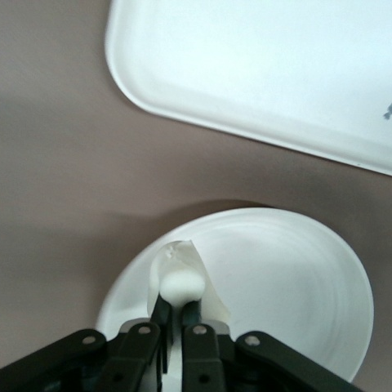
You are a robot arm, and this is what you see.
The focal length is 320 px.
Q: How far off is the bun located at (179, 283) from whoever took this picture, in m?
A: 0.134 m
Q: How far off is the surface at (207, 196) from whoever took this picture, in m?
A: 0.213 m
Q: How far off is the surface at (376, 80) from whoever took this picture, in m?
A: 0.207 m
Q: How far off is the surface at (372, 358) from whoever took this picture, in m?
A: 0.267 m
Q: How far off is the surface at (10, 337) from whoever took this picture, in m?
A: 0.219 m
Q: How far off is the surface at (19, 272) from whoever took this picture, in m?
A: 0.209 m
